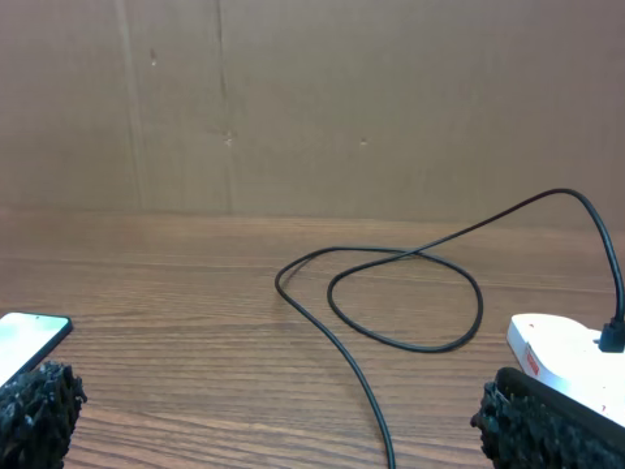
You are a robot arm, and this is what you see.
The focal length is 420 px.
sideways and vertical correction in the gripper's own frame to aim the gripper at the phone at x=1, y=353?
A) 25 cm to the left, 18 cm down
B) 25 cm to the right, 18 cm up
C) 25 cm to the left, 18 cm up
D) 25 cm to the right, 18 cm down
A) 25 cm to the left, 18 cm down
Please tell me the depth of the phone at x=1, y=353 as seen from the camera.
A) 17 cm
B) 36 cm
B) 36 cm
